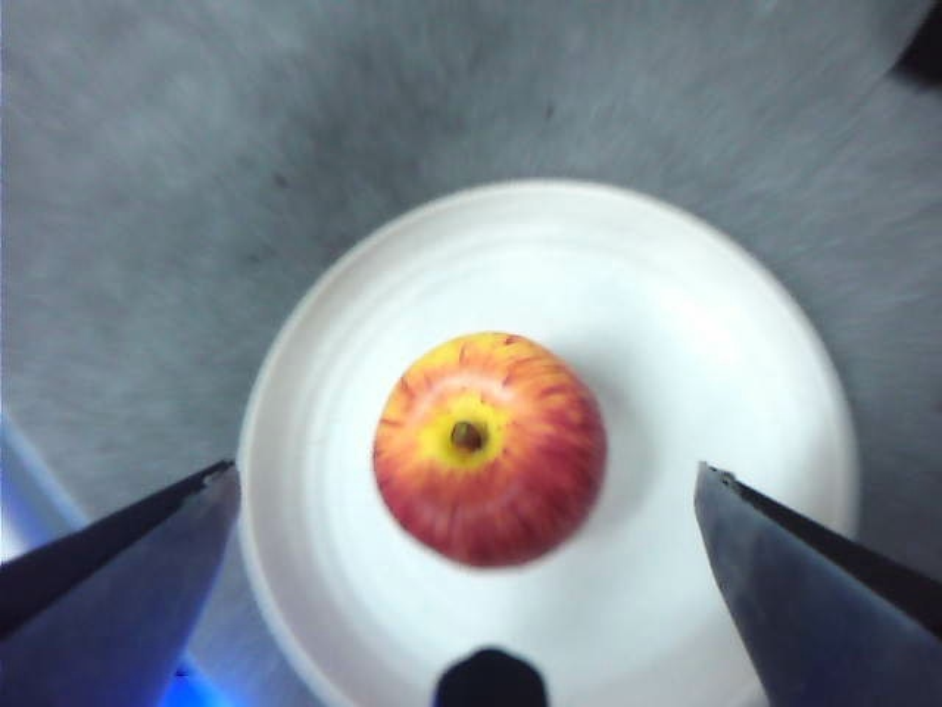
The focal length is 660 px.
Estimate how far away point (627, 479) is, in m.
0.236
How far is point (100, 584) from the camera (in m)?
0.068
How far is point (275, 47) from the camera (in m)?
0.317
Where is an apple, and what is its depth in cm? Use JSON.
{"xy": [489, 444], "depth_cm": 17.8}
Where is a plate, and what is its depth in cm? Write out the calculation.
Location: (707, 339)
Opposite edges: (240, 444), (855, 444)
Apparent size = 855 - 240 = 615 px
True size ≈ 21.6 cm
Depth = focal length × true size / apparent size = 660 × 21.6 / 615 = 23.2 cm
